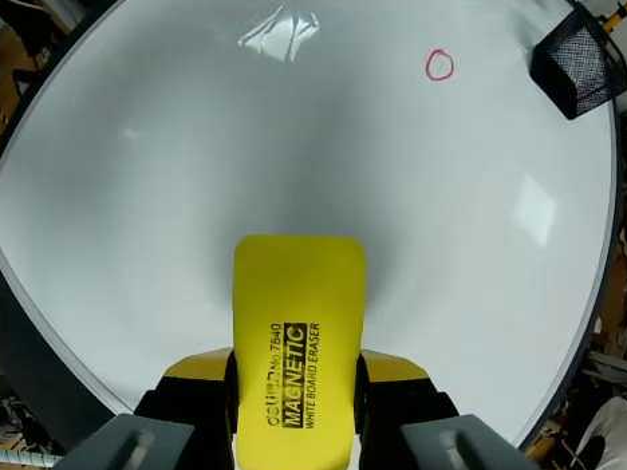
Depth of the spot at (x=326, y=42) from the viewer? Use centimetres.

17.2 cm

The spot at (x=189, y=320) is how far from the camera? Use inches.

6.0 in

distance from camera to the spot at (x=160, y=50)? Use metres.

0.165 m

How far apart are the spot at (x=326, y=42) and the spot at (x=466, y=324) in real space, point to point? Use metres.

0.220 m

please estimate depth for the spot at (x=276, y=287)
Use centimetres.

9.4 cm

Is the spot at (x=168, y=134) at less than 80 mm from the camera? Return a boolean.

false

